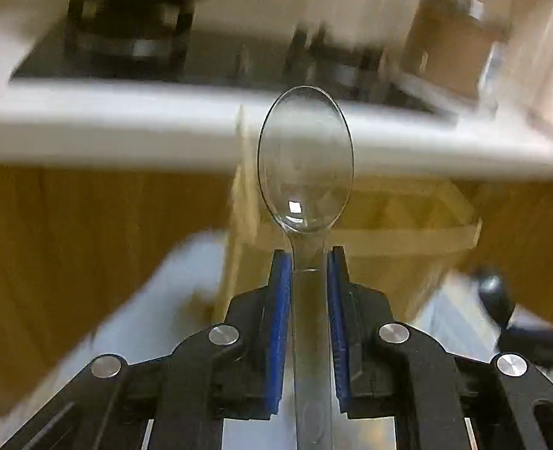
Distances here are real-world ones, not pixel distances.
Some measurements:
* **line length the spot at 206,235 to the spot at 330,66:** 40.7 centimeters
* **farther item, the spot at 330,66 vs the spot at 113,362:** the spot at 330,66
* **foreground pick, the spot at 206,235 vs the spot at 30,370:** the spot at 206,235
